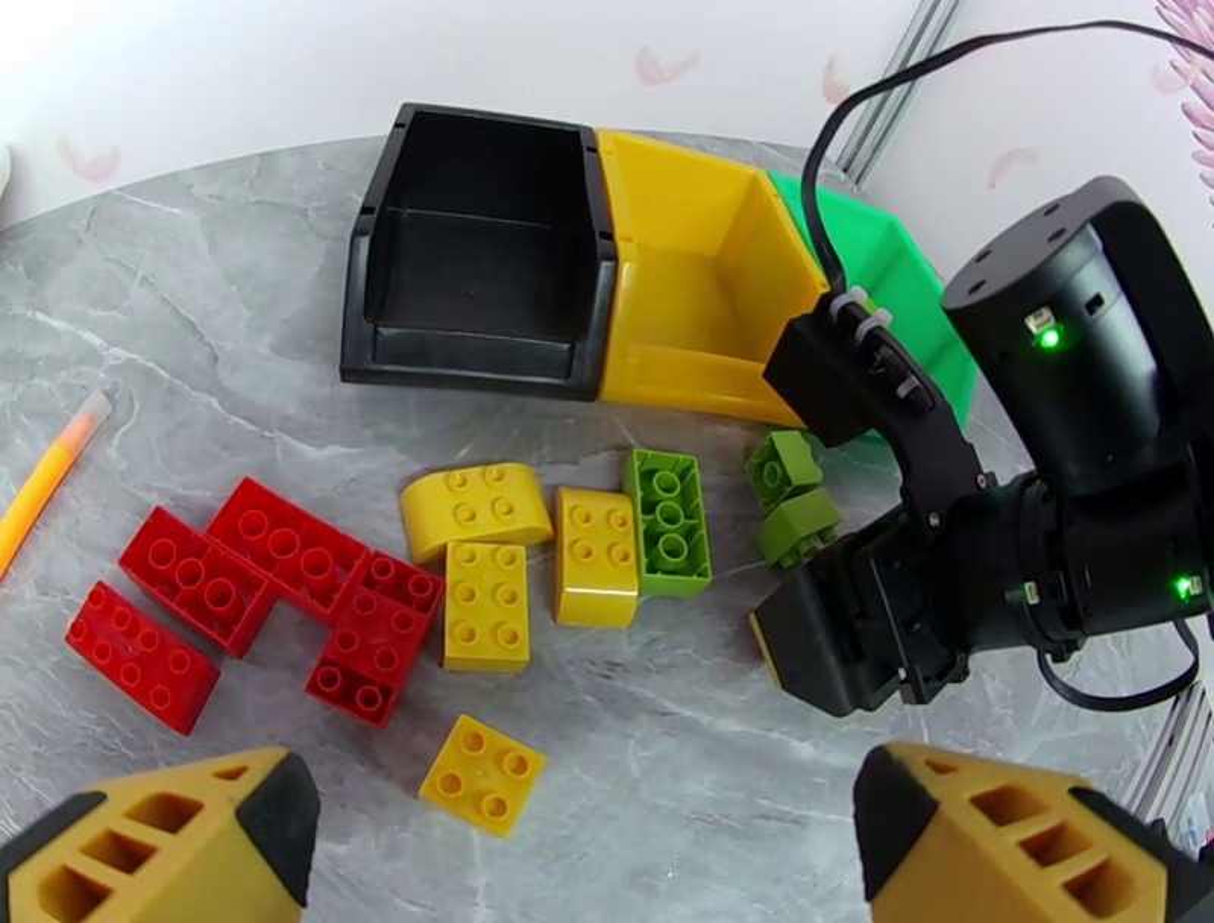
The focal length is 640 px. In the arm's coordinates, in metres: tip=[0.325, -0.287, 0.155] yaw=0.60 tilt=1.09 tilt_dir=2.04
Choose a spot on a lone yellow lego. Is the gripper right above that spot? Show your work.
Lone yellow lego: at (481, 774)
Spot straight below the gripper: (504, 821)
Error right in the picture ≈ -0.008 m
Error up in the picture ≈ 0.015 m
Picture right, in the arm's axes = (cos(yaw), sin(yaw)) = (cos(0.60), sin(0.60)) = (0.825, 0.565)
Picture up, in the arm's axes = (-sin(yaw), cos(yaw)) = (-0.565, 0.825)
Move = error right × picture right + error up × picture up = -0.008 × (0.825, 0.565) + 0.015 × (-0.565, 0.825) = (-0.015, 0.008) m
Goal = tip + move = (0.325, -0.287) + (-0.015, 0.008) = (0.310, -0.279) m
Length of the move = √((-0.015)² + 0.008²) = 0.017 m
Lined up (within 0.02 m)? 0.017 < 0.02, so yes
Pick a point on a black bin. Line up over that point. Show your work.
Black bin: at (477, 251)
Spot straight below the gripper: (504, 821)
Error right in the picture ≈ -0.035 m
Error up in the picture ≈ 0.312 m
Picture right, in the arm's axes = (cos(yaw), sin(yaw)) = (cos(0.60), sin(0.60)) = (0.825, 0.565)
Picture up, in the arm's axes = (-sin(yaw), cos(yaw)) = (-0.565, 0.825)
Move = error right × picture right + error up × picture up = -0.035 × (0.825, 0.565) + 0.312 × (-0.565, 0.825) = (-0.205, 0.238) m
Goal = tip + move = (0.325, -0.287) + (-0.205, 0.238) = (0.120, -0.049) m
Length of the move = √((-0.205)² + 0.238²) = 0.314 m
Lined up already (within 0.02 m)? 0.314 ≥ 0.02, so no
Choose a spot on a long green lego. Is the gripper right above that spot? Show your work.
Long green lego: at (669, 521)
Spot straight below the gripper: (504, 821)
Error right in the picture ≈ 0.071 m
Error up in the picture ≈ 0.134 m
Picture right, in the arm's axes = (cos(yaw), sin(yaw)) = (cos(0.60), sin(0.60)) = (0.825, 0.565)
Picture up, in the arm's axes = (-sin(yaw), cos(yaw)) = (-0.565, 0.825)
Move = error right × picture right + error up × picture up = 0.071 × (0.825, 0.565) + 0.134 × (-0.565, 0.825) = (-0.017, 0.151) m
Goal = tip + move = (0.325, -0.287) + (-0.017, 0.151) = (0.308, -0.136) m
Length of the move = √((-0.017)² + 0.151²) = 0.152 m
Lined up (within 0.02 m)? 0.152 ≥ 0.02, so no
